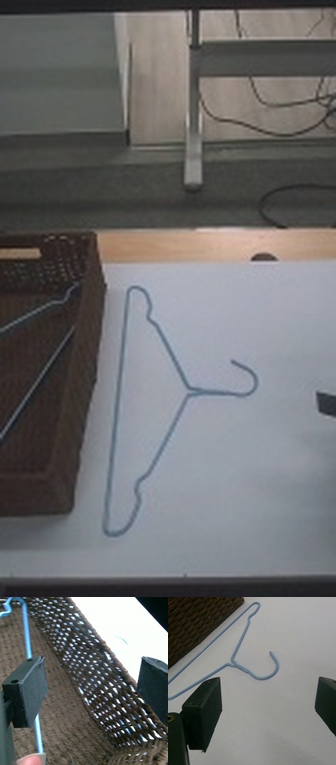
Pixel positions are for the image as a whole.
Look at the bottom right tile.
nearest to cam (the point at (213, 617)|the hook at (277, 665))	the hook at (277, 665)
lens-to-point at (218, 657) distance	12.7 inches
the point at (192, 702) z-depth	2.8 inches
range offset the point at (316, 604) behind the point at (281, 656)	2.1 inches
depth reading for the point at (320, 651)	9.5 inches
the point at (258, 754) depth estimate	7.2 inches
